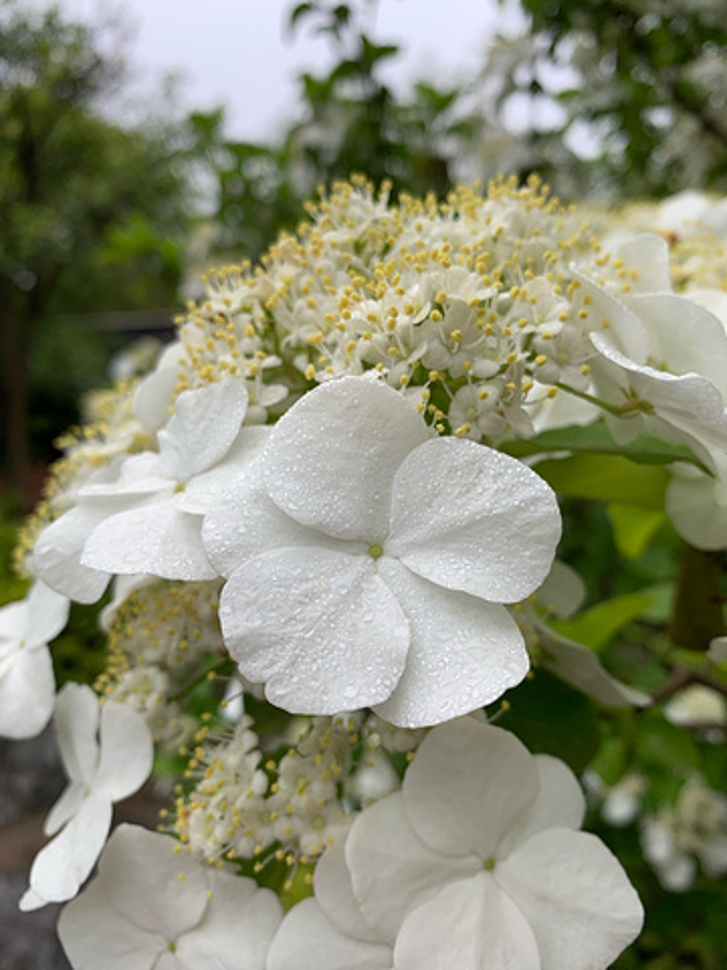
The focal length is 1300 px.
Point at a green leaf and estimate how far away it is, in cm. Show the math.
Position in the image: (602, 445)
Edges: (503, 445), (693, 453)
Size in pixels = sqrt((693 - 503)^2 + (453 - 445)^2) = 190 px
Real size ≈ 2.5 cm
Depth = focal length * real size / size in pixels = 1300 * 2.5 / 190 = 17.1 cm
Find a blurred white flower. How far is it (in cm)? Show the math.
Position in the image: (89, 789)
Edges: (53, 902), (114, 702)
Size in pixels = sqrt((114 - 53)^2 + (902 - 702)^2) = 209 px
Real size ≈ 2.8 cm
Depth = focal length * real size / size in pixels = 1300 * 2.8 / 209 = 17.4 cm
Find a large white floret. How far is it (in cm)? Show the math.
Position in the image: (378, 560)
Edges: (245, 479), (524, 649)
Size in pixels = sqrt((524 - 245)^2 + (649 - 479)^2) = 327 px
Real size ≈ 3.6 cm
Depth = focal length * real size / size in pixels = 1300 * 3.6 / 327 = 14.3 cm
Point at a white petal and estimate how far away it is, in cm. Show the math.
Position in the image: (316, 629)
Edges: (225, 587), (400, 671)
Size in pixels = sqrt((400 - 225)^2 + (671 - 587)^2) = 194 px
Real size ≈ 2.1 cm
Depth = focal length * real size / size in pixels = 1300 * 2.1 / 194 = 14.1 cm
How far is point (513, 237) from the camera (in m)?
0.17
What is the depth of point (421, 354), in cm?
15.4
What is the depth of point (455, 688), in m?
0.14
